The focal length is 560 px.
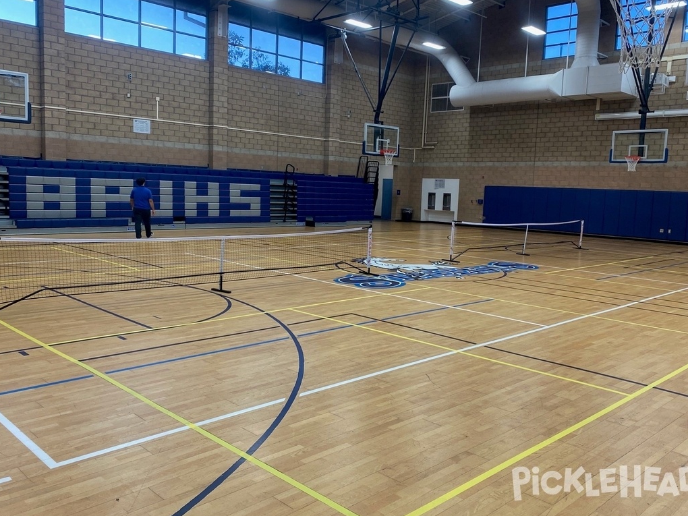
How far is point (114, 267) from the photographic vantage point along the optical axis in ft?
39.6

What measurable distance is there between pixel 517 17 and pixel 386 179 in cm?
1083

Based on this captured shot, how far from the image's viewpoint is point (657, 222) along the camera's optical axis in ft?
79.3

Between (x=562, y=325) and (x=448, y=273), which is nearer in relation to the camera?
(x=562, y=325)

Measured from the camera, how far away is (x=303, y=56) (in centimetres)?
2724

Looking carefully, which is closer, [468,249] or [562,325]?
[562,325]

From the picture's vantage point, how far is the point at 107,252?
14.5 m

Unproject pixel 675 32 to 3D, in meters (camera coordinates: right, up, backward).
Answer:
(13.45, 9.14, -22.74)

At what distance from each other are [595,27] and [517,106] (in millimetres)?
5589

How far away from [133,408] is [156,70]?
20.6 meters

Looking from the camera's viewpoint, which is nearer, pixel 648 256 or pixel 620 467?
pixel 620 467

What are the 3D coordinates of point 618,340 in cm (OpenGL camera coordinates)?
(362, -109, -741)

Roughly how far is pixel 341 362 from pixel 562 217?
23.6 metres

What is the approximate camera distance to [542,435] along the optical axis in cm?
442

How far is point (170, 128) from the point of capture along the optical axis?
23.1 meters

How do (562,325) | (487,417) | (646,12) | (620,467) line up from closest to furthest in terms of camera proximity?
(620,467)
(487,417)
(562,325)
(646,12)

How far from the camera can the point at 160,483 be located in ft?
11.5

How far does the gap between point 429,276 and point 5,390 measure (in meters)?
8.93

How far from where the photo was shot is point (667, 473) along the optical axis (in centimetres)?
387

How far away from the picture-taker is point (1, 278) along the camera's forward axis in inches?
402

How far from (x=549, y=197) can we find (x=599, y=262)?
11923 millimetres

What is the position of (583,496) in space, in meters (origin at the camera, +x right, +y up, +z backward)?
(1.50, -1.49, -3.52)

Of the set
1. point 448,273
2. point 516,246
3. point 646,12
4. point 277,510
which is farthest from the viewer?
point 516,246
